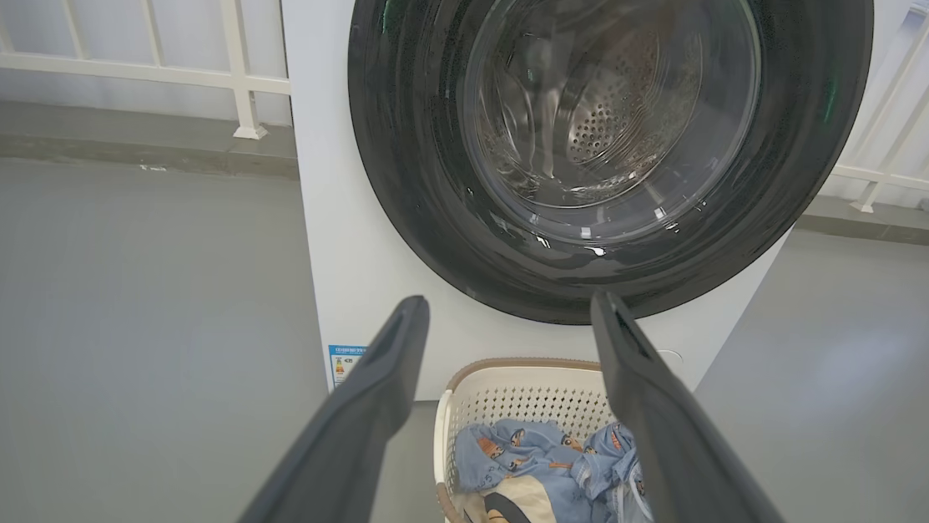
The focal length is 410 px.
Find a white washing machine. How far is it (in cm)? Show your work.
Pixel: (576, 103)
Opposite edges: (300, 171), (829, 171)
Apparent span = 829 - 300 = 529 px
Actual span ~ 52.7 cm
Distance from the camera = focal length * actual span / apparent span = 410 * 52.7 / 529 = 40.8 cm
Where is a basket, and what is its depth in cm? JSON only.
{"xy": [520, 388], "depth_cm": 55.7}
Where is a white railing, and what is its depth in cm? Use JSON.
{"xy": [245, 83], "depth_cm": 107.3}
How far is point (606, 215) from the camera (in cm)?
50.5
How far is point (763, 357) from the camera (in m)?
0.845
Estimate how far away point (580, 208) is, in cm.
50.5
